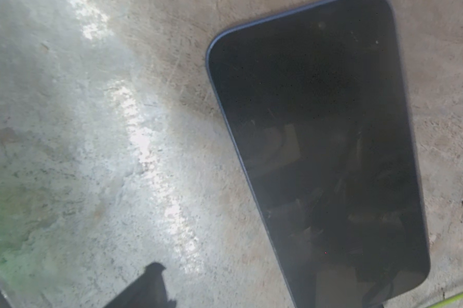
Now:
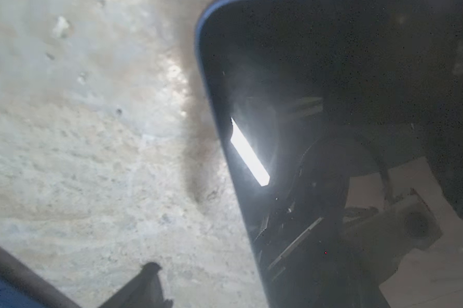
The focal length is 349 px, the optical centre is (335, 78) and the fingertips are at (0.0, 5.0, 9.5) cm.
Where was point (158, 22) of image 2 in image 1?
out of view
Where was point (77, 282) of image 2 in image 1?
[429, 112]
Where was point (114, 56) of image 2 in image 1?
out of view
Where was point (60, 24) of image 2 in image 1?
out of view
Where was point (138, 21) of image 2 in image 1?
out of view
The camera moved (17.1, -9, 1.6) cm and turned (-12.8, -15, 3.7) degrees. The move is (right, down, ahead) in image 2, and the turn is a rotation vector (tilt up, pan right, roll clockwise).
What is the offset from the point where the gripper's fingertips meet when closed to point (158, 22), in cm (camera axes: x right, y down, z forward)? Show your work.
Same point in image 1: out of view, so can't triangulate
Depth ≈ 7.8 cm
Right of the camera = (x - centre x) * depth / focal length = (158 - 335) * 7.8 / 349 = -4.0 cm
Down from the camera = (y - centre y) * depth / focal length = (22 - 78) * 7.8 / 349 = -1.3 cm
Offset = (right, down, depth) - fingertips = (-4.0, -1.3, 7.8) - (0.0, 5.0, 9.5) = (-4.0, -6.3, -1.7) cm
Between the fingers? no
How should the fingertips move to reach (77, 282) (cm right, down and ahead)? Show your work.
Same point in image 1: (429, 112)
Lens distortion: small
Corrected for the turn = (429, 112) rotated by (12.8, 15, -3.7) degrees = (538, 23)
Disparity in x = 538 - 77 = 461 px
Pixels from centre = 538 - 335 = 203 px
Depth = (focal length * move right - pixels from centre * move ahead) / disparity = (349 * 17.1 - 203 * 1.6) / 461 = (5967.9 - 324.8) / 461 = 5643.1 / 461 = 12.2 cm
Right of the camera ≈ -9.1 cm
Down from the camera ≈ 6.7 cm
Offset = (right, down, depth) - fingertips = (-9.1, 6.7, 12.2) - (0.0, 5.0, 9.5) = (-9.1, 1.7, 2.7) cm
Between the fingers? no
